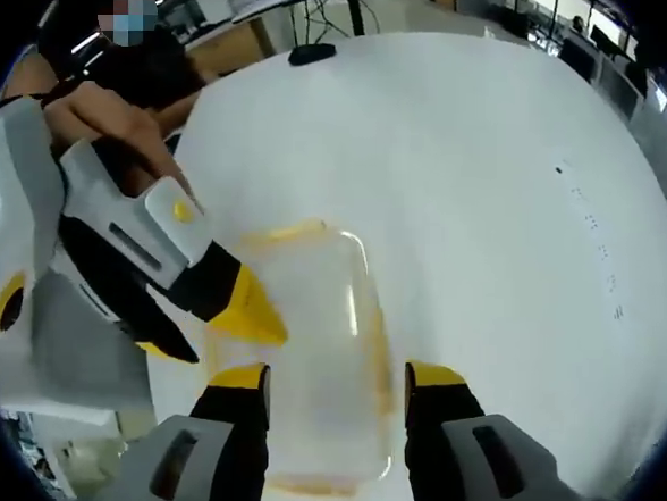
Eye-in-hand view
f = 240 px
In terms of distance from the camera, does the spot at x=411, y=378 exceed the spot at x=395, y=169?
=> no
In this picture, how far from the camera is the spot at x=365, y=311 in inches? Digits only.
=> 7.6
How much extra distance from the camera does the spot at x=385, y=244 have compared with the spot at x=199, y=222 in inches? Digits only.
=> 5.8
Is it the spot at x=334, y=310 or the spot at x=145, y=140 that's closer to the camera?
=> spot at x=145, y=140
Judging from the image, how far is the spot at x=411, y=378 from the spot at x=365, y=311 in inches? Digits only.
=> 4.3
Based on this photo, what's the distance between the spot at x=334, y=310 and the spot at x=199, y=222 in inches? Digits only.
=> 6.0
